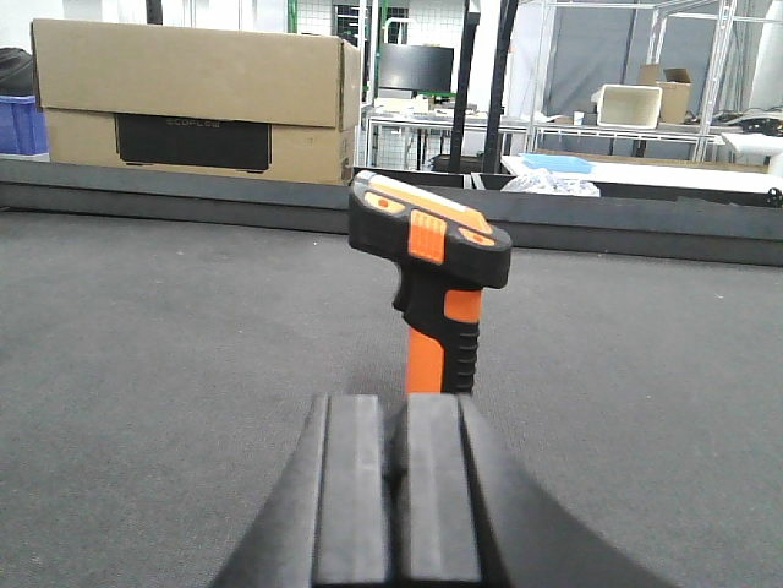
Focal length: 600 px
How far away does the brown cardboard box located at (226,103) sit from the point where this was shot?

92.6 centimeters

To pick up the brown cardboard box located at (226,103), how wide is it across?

21.2 centimeters

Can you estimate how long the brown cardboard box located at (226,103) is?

48.8 centimeters

